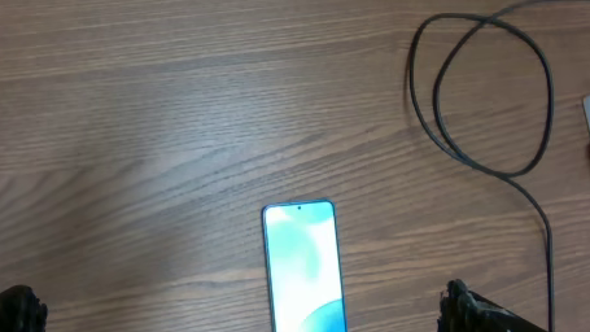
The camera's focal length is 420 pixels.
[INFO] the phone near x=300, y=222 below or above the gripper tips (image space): above
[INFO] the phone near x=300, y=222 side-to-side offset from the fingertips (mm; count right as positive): 55
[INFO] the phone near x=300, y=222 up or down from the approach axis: down
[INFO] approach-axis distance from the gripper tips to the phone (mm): 282
